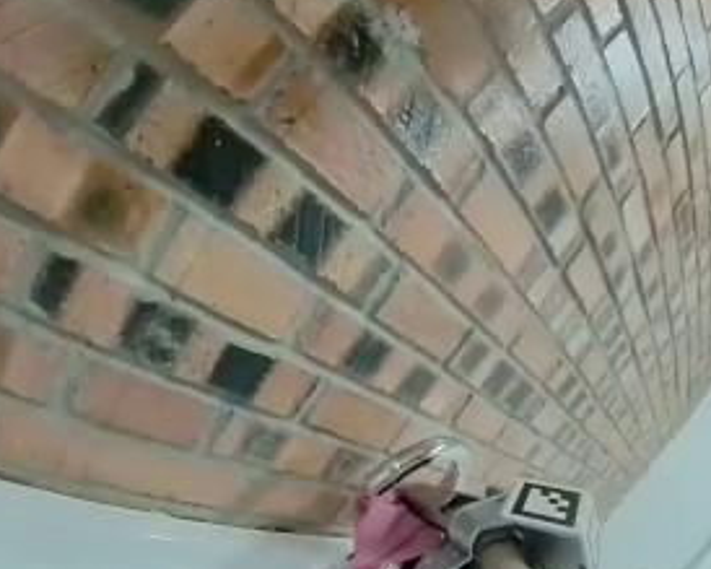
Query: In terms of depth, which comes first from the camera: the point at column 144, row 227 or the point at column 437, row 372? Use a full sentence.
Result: Of the two, the point at column 144, row 227 and the point at column 437, row 372, the one nearest the camera is the point at column 144, row 227.
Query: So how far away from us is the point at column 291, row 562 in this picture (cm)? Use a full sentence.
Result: From the lens, the point at column 291, row 562 is about 37.9 cm away.
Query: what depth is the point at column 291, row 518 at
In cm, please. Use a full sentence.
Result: The depth of the point at column 291, row 518 is 39.6 cm.
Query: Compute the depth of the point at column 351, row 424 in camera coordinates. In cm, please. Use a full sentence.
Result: The estimated depth of the point at column 351, row 424 from the camera is 38.5 cm.
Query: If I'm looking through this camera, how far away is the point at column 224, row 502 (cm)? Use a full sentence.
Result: From the look of it, the point at column 224, row 502 is 34.7 cm from the camera.
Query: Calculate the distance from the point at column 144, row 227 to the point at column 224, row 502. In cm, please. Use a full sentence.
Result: The point at column 224, row 502 lies at a distance from the point at column 144, row 227 of about 26.7 cm.
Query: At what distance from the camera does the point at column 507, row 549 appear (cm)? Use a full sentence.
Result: Looking through the camera, the point at column 507, row 549 is about 22.1 cm away.
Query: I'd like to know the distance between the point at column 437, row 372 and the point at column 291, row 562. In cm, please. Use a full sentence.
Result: The distance separating the point at column 437, row 372 and the point at column 291, row 562 is roughly 28.1 cm.
